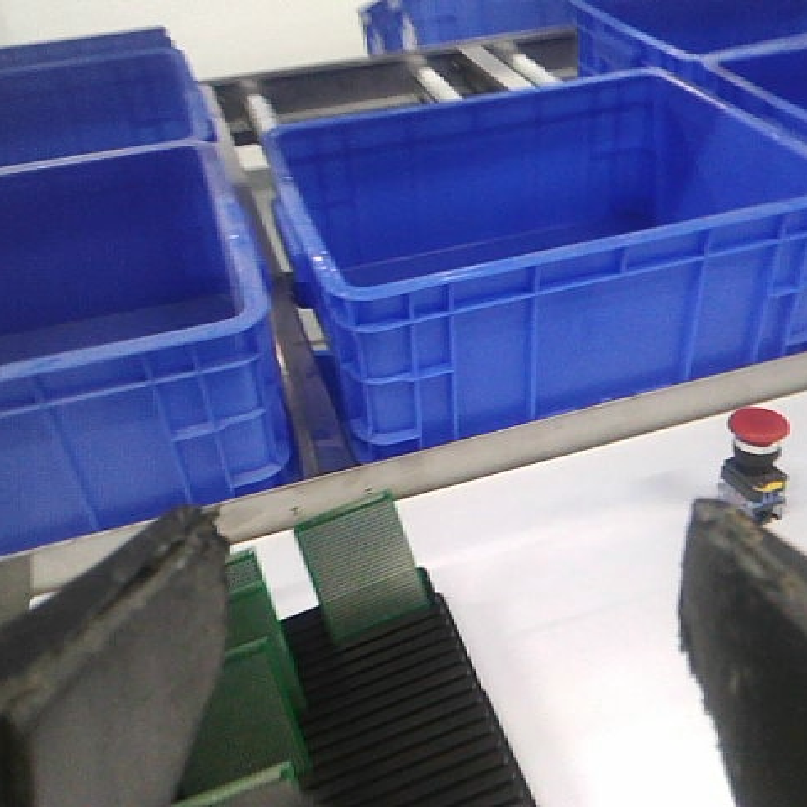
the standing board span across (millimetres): 58
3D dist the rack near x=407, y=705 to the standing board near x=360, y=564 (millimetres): 81
